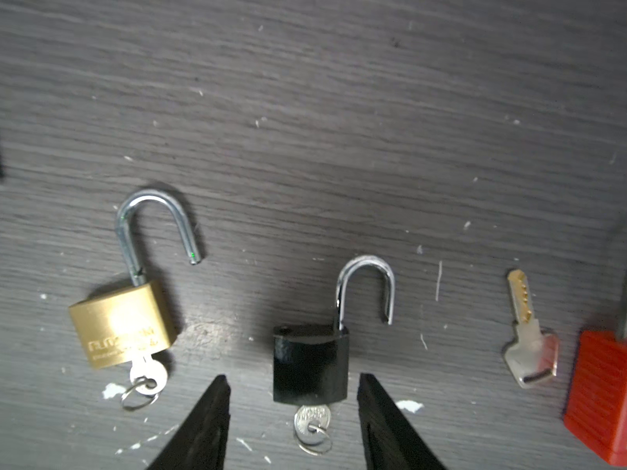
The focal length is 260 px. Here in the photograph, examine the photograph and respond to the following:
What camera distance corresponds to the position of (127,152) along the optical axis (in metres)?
0.100

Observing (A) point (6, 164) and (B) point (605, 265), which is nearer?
(A) point (6, 164)

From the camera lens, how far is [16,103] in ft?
0.311

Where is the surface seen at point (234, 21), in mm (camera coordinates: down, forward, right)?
(-75, 98, -30)

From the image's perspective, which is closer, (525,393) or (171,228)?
(171,228)

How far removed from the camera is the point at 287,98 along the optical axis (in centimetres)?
10.3

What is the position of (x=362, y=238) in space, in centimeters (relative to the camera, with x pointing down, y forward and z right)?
(0.2, 11.3, 2.0)

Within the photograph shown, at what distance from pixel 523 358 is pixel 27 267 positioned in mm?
220

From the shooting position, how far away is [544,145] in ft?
0.372

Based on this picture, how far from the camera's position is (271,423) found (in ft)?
0.398

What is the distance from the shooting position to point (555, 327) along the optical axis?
0.411 ft

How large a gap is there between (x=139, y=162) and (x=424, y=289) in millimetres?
129

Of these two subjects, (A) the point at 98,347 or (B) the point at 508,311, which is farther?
(B) the point at 508,311

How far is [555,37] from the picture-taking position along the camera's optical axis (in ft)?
0.354

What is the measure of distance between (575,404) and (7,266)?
0.836 ft

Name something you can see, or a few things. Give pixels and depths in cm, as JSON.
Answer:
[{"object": "black padlock", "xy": [308, 362], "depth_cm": 10.4}]

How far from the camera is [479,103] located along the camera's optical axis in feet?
0.357

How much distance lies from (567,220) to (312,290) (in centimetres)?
11.0
